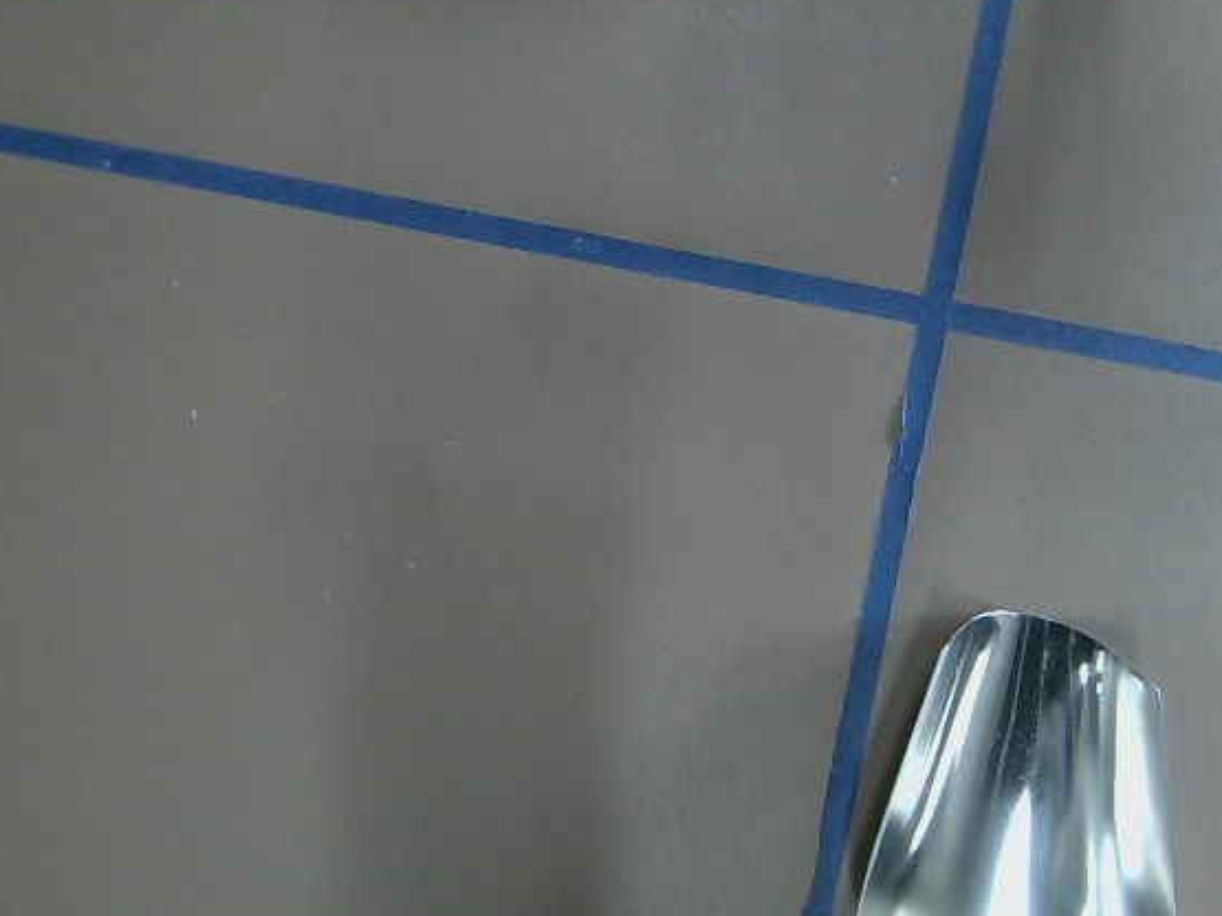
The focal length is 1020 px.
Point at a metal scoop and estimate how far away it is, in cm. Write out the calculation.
Location: (1022, 851)
Endpoints: (892, 792), (1165, 792)
Apparent size = 1165 - 892 = 273 px
Physical size ≈ 8.7 cm
Depth = focal length * physical size / apparent size = 1020 * 8.7 / 273 = 32.5 cm
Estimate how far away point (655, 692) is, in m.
0.344
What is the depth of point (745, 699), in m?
0.343
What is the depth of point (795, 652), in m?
0.343
